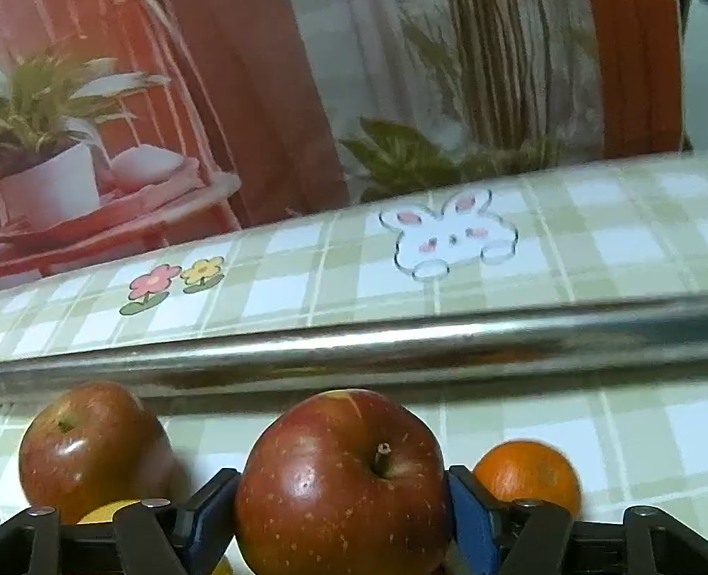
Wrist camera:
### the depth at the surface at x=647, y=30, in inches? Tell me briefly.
Seen from the camera, the surface at x=647, y=30 lies at a depth of 16.9 inches.

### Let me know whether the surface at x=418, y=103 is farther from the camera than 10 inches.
Yes.

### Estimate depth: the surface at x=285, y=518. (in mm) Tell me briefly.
The surface at x=285, y=518 sits 106 millimetres from the camera.

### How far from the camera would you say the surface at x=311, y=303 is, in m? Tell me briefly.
The distance from the camera to the surface at x=311, y=303 is 0.287 metres.

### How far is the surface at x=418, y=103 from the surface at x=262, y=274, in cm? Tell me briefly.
The distance separating the surface at x=418, y=103 and the surface at x=262, y=274 is roughly 28.1 centimetres.

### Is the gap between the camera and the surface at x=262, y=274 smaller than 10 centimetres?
No.

